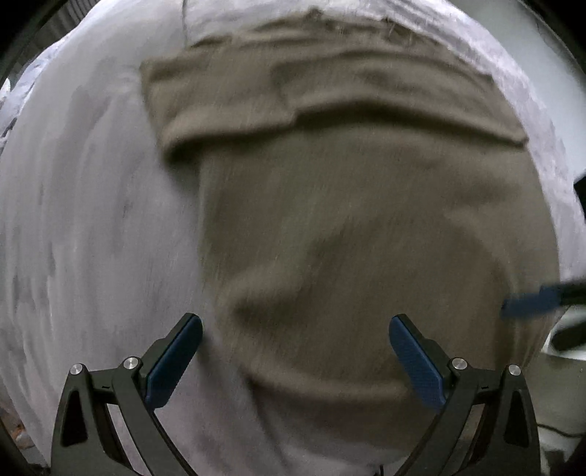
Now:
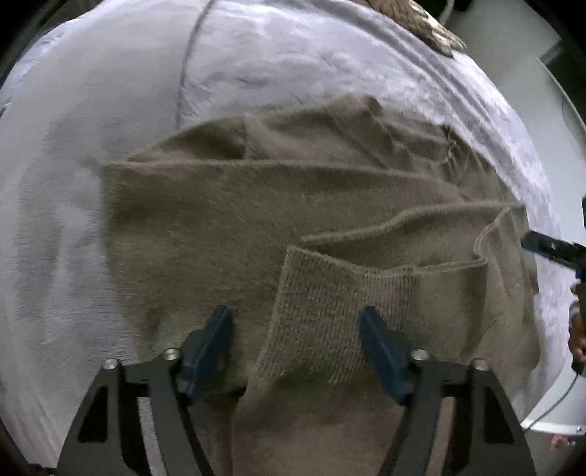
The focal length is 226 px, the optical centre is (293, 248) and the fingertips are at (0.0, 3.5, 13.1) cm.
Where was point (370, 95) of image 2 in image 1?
[313, 6]
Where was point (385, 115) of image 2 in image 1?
[327, 16]
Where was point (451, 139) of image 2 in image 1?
[392, 25]
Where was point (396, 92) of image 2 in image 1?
[337, 5]
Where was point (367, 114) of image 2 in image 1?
[310, 14]
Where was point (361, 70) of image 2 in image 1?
out of view
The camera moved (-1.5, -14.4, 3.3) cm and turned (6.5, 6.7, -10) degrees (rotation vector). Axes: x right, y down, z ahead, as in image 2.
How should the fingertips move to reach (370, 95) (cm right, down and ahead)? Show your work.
Same point in image 1: (313, 6)
Lens distortion: too large to triangulate
Depth by eye ≈ 16.7 cm
Right of the camera ≈ 7.2 cm
Down from the camera ≈ -14.4 cm
From the fingertips = (right, down, depth) - fingertips = (7.2, -14.4, 16.7) - (0.0, 3.5, 13.1) = (7.2, -17.9, 3.6) cm
Would the fingertips close on that exact spot? no
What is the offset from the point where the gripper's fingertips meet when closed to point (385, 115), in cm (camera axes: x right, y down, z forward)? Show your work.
Same point in image 1: (327, 16)
Lens distortion: too large to triangulate
Depth by eye ≈ 17.3 cm
Right of the camera ≈ 8.7 cm
Down from the camera ≈ -12.5 cm
From the fingertips = (right, down, depth) - fingertips = (8.7, -12.5, 17.3) - (0.0, 3.5, 13.1) = (8.7, -16.0, 4.2) cm
Would the fingertips close on that exact spot? no
